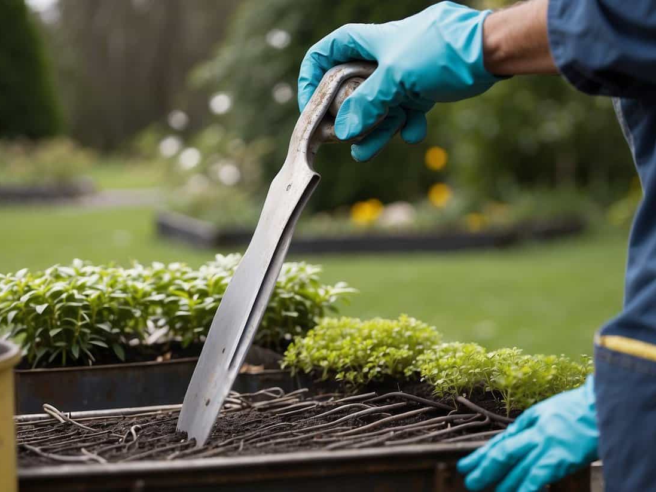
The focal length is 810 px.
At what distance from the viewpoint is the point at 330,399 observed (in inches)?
78.1

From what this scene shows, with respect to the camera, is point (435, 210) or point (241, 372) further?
point (435, 210)

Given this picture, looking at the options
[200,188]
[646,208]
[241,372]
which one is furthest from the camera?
[200,188]

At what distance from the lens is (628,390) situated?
49.6 inches

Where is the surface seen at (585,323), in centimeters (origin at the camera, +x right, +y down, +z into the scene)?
(182, 54, 573)

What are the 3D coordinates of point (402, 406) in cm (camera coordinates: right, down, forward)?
(17, 36, 181)

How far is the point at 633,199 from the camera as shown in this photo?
9804mm

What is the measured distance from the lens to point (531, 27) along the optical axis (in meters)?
1.36

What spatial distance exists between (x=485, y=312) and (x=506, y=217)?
12.2 ft

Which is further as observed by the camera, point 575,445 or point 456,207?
point 456,207

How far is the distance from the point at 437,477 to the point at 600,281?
6139 millimetres

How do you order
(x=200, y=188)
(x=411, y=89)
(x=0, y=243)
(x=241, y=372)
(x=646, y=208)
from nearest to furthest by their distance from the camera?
(x=646, y=208)
(x=411, y=89)
(x=241, y=372)
(x=0, y=243)
(x=200, y=188)

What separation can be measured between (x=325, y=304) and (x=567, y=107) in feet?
27.7

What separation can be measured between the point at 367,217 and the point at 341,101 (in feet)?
25.8

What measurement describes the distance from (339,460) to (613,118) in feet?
32.5

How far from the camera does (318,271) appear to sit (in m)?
2.61

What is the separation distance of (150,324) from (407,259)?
6237 mm

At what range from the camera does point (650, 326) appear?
1262 mm

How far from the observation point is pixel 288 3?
1044 centimetres

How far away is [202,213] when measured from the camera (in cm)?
1035

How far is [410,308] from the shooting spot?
6111 millimetres

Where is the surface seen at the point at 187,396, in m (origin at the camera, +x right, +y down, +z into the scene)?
(-0.28, 0.30, 1.63)

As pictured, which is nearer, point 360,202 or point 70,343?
point 70,343
